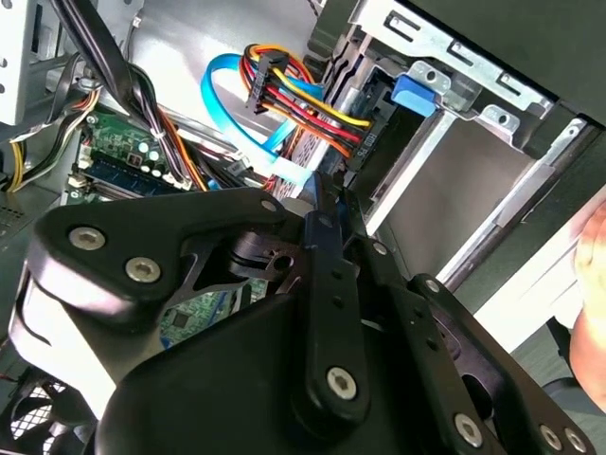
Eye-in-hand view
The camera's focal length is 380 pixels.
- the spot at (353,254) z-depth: 13 centimetres
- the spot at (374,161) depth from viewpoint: 17 centimetres
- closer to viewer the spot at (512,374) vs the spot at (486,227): the spot at (512,374)
